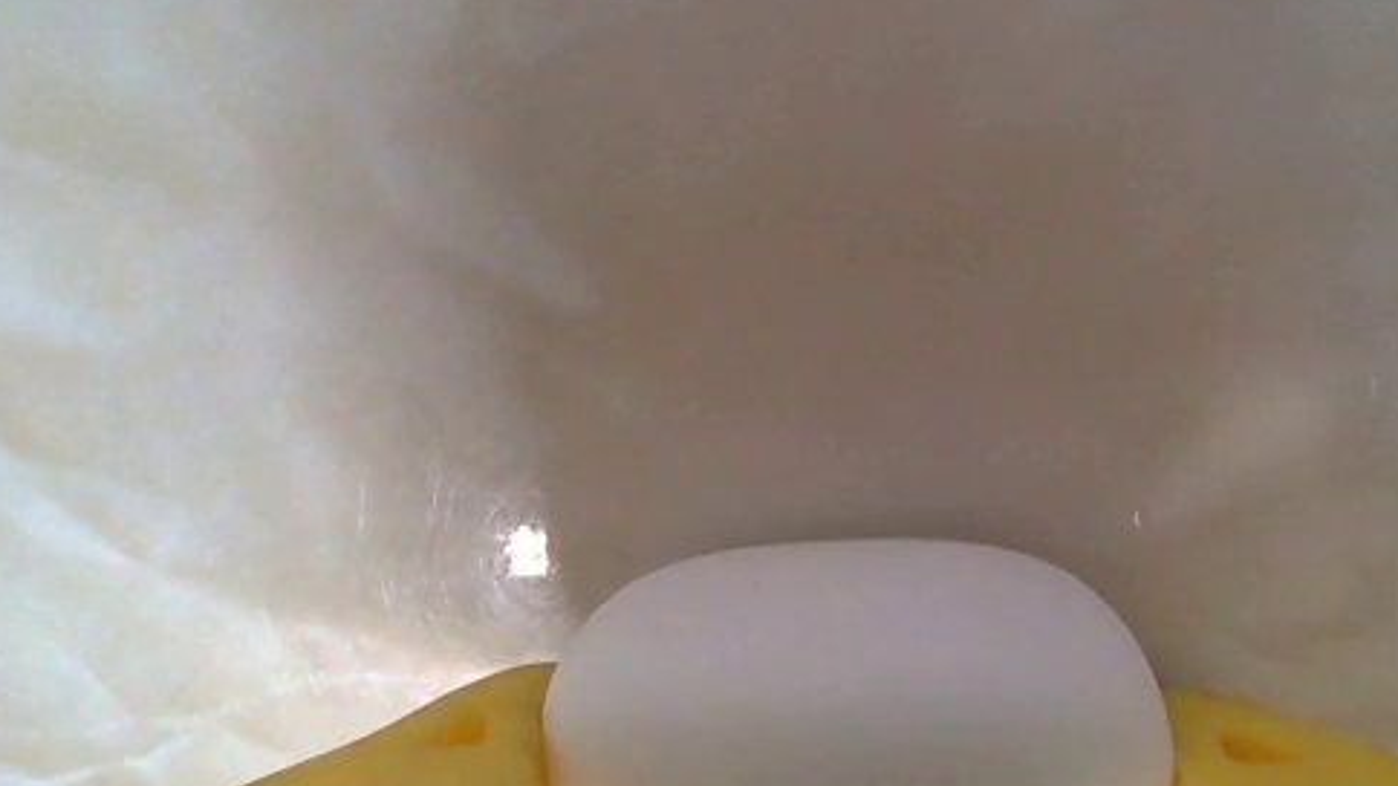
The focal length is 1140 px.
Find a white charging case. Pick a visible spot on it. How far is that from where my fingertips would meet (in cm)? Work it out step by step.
Where the fingertips would meet: pixel (871, 745), depth ≈ 9.3 cm
White charging case: pixel (867, 767), depth ≈ 7.5 cm
Ahead = object depth - fingertip depth = 7.5 - 9.3 = -1.8 cm
Right of the fingertips ≈ 0.0 cm
Down from the fingertips ≈ -0.6 cm
Straight-line distance = sqrt(ahead^2 + right^2 + down^2) = sqrt((-1.8)^2 + 0.0^2 + (-0.6)^2) = 1.9 cm
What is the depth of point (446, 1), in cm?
7.3
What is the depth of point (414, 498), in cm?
9.1
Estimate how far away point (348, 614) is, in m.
0.098
